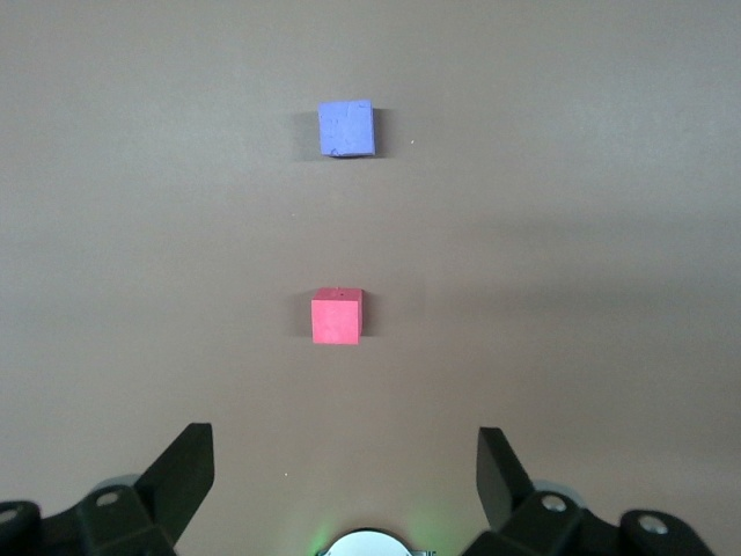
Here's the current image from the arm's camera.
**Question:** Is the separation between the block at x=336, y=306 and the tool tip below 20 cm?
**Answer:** nope

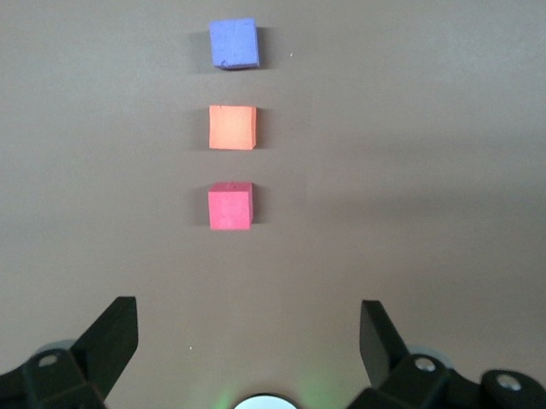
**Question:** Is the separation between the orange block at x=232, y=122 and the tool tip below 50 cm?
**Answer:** yep

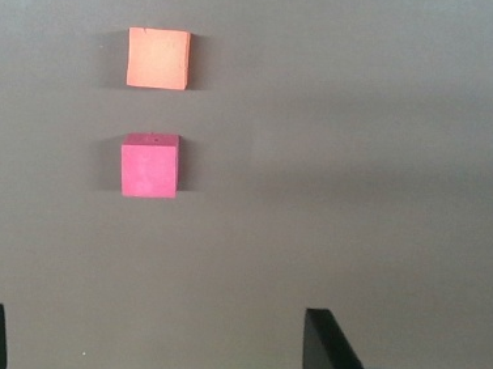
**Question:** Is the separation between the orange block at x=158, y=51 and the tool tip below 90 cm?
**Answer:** yep

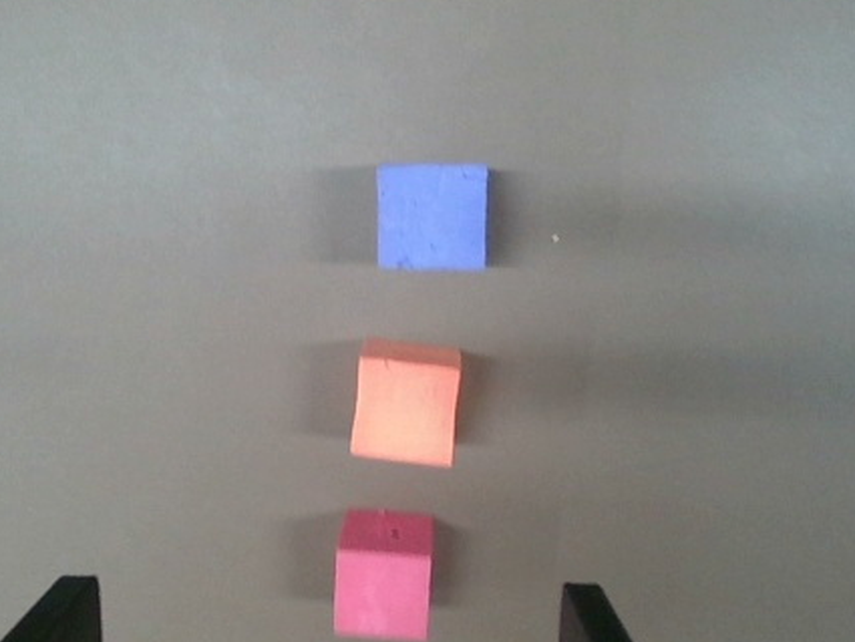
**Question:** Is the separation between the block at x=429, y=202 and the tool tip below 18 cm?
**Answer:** nope

